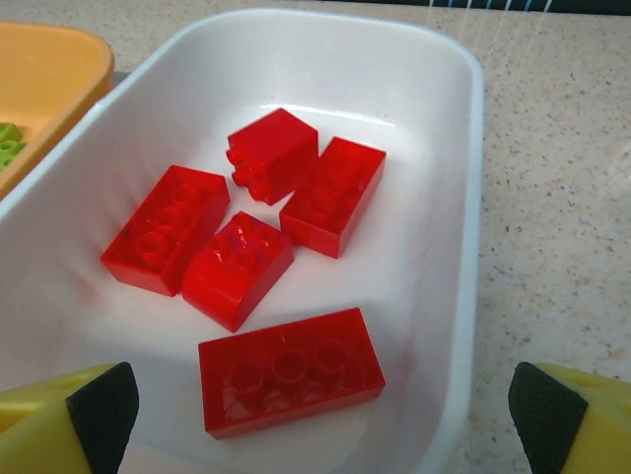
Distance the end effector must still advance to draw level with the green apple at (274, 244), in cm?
I can't tell, because I don't see any green apple.
Where in the image do you see any red legos, and how far from the camera (in cm)?
(287, 370), 13.9 cm
is there a white bin here
yes
